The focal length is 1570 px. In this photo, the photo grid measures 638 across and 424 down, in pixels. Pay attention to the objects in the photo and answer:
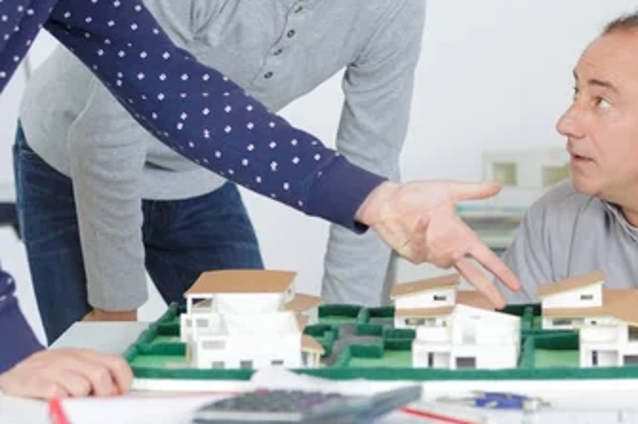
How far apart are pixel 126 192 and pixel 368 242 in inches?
15.5

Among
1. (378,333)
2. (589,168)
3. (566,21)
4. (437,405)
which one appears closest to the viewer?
(437,405)

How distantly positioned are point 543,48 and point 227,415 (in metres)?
2.41

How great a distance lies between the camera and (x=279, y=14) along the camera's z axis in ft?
7.63

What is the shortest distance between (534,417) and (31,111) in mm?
1350

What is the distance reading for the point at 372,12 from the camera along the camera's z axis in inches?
94.7

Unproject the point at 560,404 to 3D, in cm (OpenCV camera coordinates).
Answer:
(22, 18, 144)

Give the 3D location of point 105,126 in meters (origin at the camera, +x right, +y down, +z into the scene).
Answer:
(-0.30, -0.12, 2.20)

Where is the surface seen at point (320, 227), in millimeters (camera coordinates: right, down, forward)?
(5, 35, 3633)

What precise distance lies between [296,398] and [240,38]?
1132 millimetres

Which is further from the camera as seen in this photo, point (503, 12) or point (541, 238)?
point (503, 12)

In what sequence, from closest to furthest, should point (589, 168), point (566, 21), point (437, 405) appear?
point (437, 405)
point (589, 168)
point (566, 21)

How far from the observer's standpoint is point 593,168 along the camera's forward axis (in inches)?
86.0

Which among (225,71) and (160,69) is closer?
(160,69)

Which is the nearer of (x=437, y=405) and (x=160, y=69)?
(x=437, y=405)

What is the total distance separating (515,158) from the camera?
332cm

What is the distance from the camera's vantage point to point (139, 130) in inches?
87.7

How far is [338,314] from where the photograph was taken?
1.78m

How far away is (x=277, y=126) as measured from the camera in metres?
1.74

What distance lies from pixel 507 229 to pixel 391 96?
67 centimetres

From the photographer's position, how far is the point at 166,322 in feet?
5.59

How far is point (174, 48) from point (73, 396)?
515 mm

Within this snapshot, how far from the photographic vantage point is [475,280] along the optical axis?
1.68 meters
